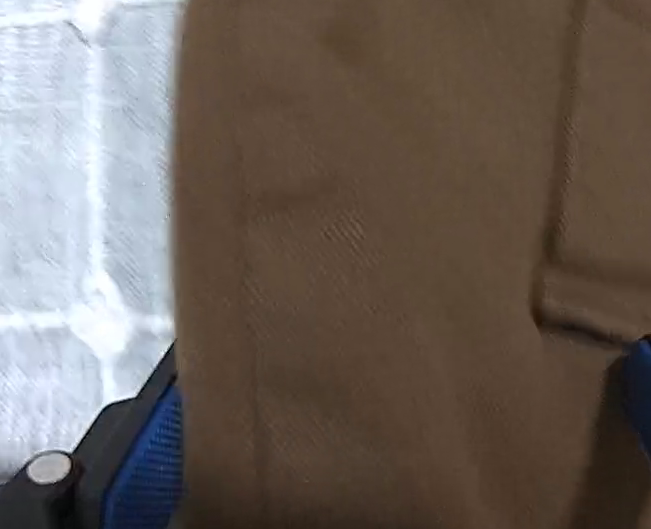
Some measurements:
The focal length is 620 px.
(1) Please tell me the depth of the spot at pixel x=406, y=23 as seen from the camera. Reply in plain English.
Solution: I'd estimate 11.9 cm.
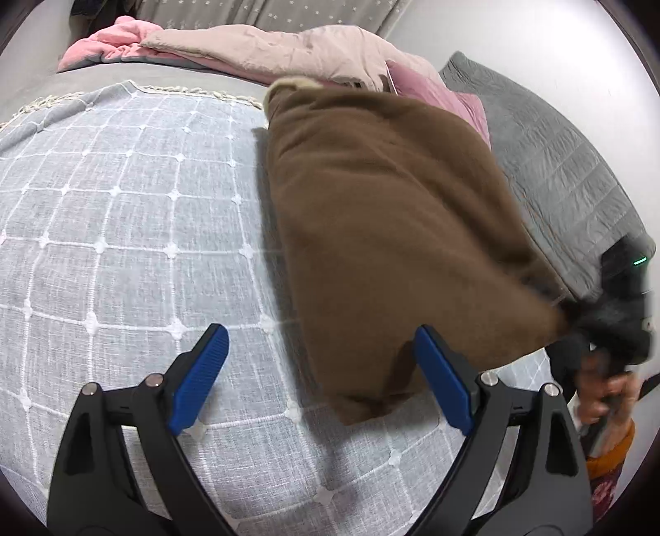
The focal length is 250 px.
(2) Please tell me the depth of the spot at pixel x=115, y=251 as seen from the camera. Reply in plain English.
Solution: I'd estimate 15.2 cm.
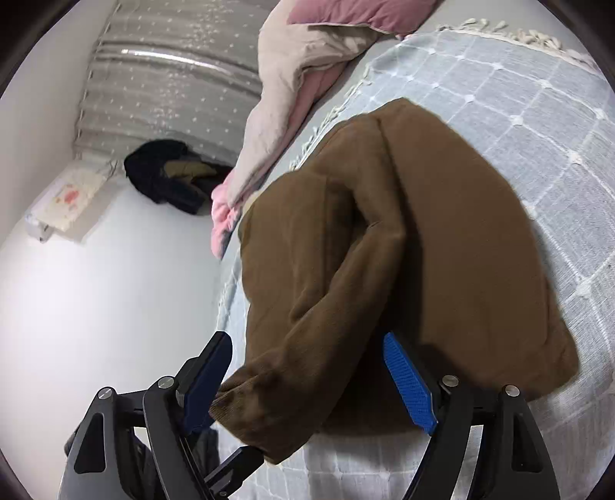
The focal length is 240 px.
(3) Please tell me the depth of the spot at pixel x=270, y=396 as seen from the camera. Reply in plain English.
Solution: I'd estimate 10.9 cm.
